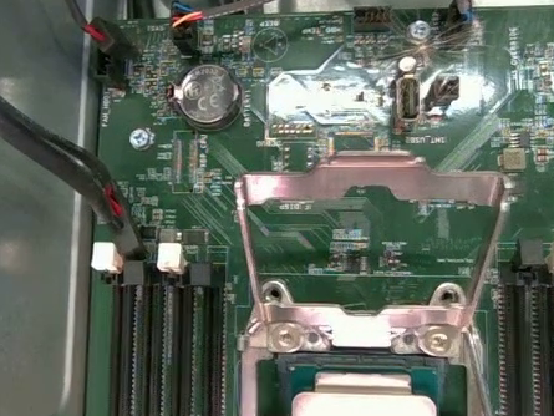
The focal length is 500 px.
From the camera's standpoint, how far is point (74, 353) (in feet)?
0.534

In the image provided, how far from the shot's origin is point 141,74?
17.4 centimetres

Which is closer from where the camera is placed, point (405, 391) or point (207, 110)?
point (405, 391)

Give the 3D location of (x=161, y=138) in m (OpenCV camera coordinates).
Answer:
(-0.040, -0.024, 0.171)

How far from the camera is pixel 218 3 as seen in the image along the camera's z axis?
18.6 centimetres

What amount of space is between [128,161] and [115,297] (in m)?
0.046

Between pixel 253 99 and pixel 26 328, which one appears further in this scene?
pixel 253 99

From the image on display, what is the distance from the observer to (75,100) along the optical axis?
163mm

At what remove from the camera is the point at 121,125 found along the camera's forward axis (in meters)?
0.173

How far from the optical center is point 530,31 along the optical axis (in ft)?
0.521

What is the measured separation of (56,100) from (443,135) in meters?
0.123

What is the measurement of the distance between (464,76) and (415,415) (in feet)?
0.349

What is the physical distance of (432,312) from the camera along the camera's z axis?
0.491ft

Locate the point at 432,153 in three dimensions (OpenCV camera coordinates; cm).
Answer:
(5.1, -1.8, 16.0)

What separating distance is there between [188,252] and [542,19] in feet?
0.460

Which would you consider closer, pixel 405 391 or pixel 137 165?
pixel 405 391

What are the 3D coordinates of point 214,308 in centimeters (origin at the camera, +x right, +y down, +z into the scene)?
(-2.0, 3.2, 16.1)

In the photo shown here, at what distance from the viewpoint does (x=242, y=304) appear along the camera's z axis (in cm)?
16.2

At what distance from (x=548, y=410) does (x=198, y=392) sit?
0.107 meters

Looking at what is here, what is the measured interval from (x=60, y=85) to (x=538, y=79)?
0.153 meters

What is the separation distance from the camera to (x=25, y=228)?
13.9cm
